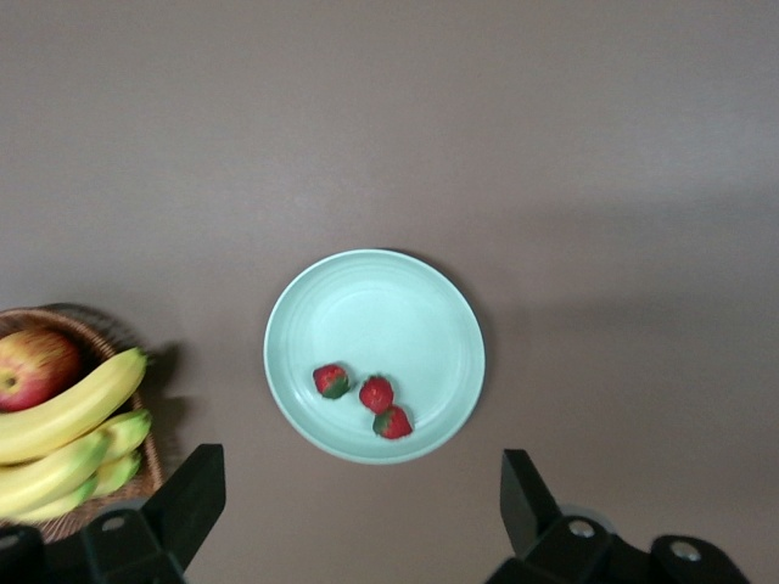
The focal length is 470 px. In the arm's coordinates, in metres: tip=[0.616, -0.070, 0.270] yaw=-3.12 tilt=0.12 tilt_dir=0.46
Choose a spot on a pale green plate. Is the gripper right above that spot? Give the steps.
Pale green plate: at (414, 305)
Where the gripper would land: (415, 323)
Error right in the picture ~ 0.000 m
Error up in the picture ~ 0.016 m
Picture right, in the arm's axes = (cos(yaw), sin(yaw)) = (cos(-3.12), sin(-3.12)) = (-1.000, -0.022)
Picture up, in the arm's axes = (-sin(yaw), cos(yaw)) = (0.022, -1.000)
Move = error right * picture right + error up * picture up = 0.000 * (-1.000, -0.022) + 0.016 * (0.022, -1.000) = (0.000, -0.016) m
New position = tip + move = (0.616, -0.070) + (0.000, -0.016) = (0.616, -0.086) m
Distance to move = sqrt(0.000**2 + (-0.016)**2) = 0.016 m
Lined up (within 0.02 m)? 0.016 < 0.02, so yes
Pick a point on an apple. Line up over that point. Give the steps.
Apple: at (31, 369)
Where the gripper would land: (415, 323)
Error right in the picture ~ -0.332 m
Error up in the picture ~ -0.030 m
Picture right, in the arm's axes = (cos(yaw), sin(yaw)) = (cos(-3.12), sin(-3.12)) = (-1.000, -0.022)
Picture up, in the arm's axes = (-sin(yaw), cos(yaw)) = (0.022, -1.000)
Move = error right * picture right + error up * picture up = -0.332 * (-1.000, -0.022) + (-0.030) * (0.022, -1.000) = (0.331, 0.037) m
New position = tip + move = (0.616, -0.070) + (0.331, 0.037) = (0.947, -0.033) m
Distance to move = sqrt(0.331**2 + 0.037**2) = 0.333 m
Already lined up (within 0.02 m)? 0.333 >= 0.02, so no
